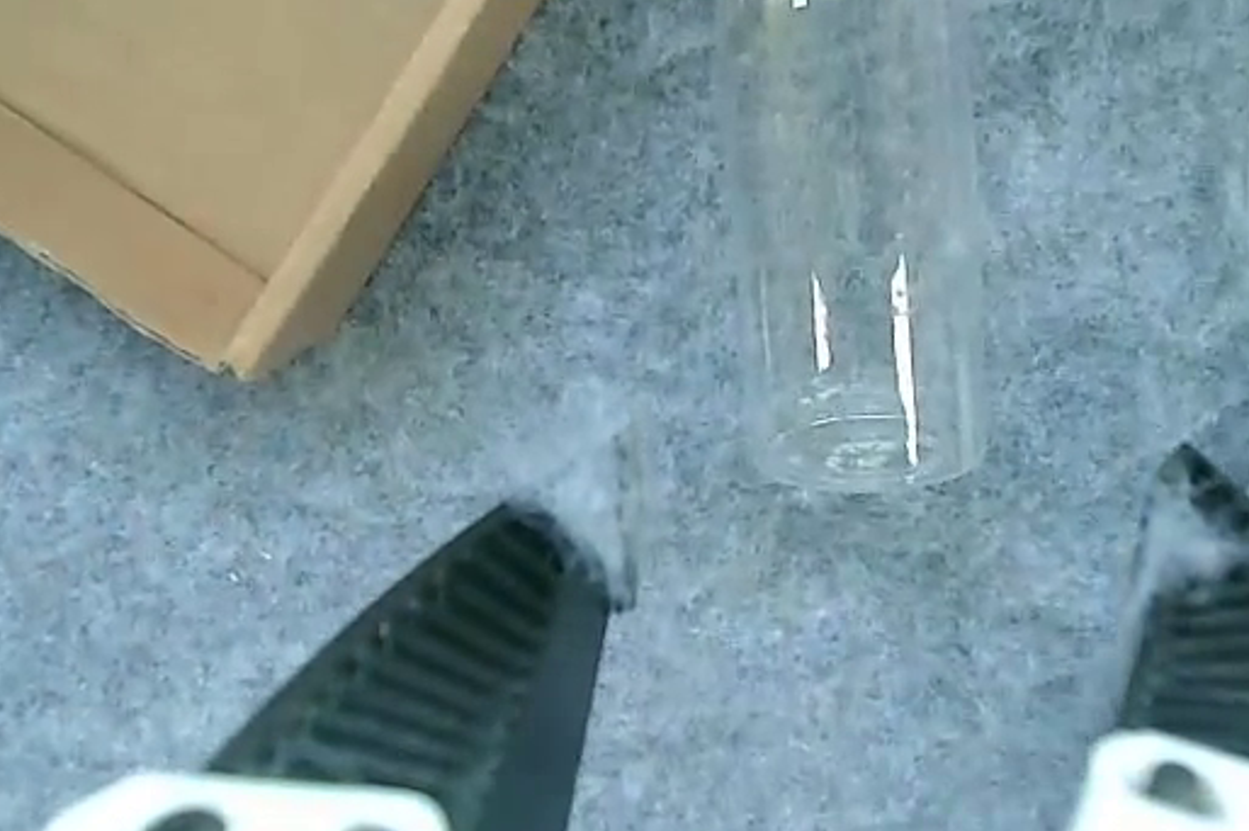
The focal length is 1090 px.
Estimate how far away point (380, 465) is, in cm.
22.4
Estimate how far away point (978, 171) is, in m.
0.203
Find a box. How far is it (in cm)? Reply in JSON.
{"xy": [453, 66], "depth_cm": 17.5}
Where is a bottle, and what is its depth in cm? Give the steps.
Pixel: (858, 212)
Edges: (725, 149), (972, 131)
Apparent size = sqrt((972 - 725)^2 + (149 - 131)^2) = 248 px
Physical size ≈ 4.6 cm
Depth = focal length * physical size / apparent size = 1090 * 4.6 / 248 = 20.2 cm
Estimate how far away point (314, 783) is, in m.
0.080
